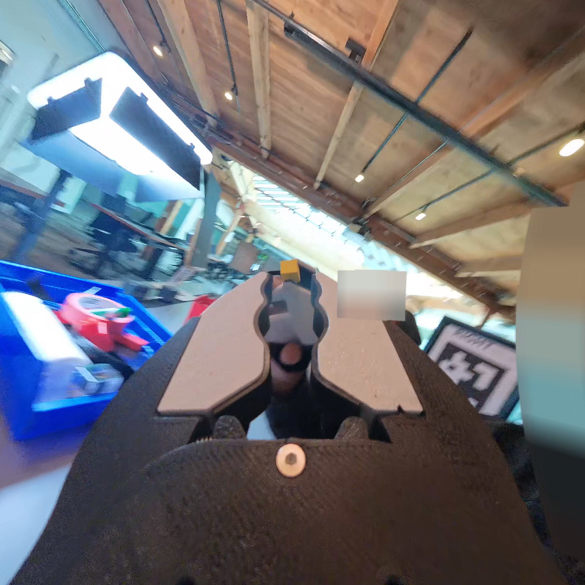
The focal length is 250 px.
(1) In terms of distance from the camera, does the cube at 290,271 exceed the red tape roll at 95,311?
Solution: No
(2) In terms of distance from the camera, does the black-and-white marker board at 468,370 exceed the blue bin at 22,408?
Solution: Yes
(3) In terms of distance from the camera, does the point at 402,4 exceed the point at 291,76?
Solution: No
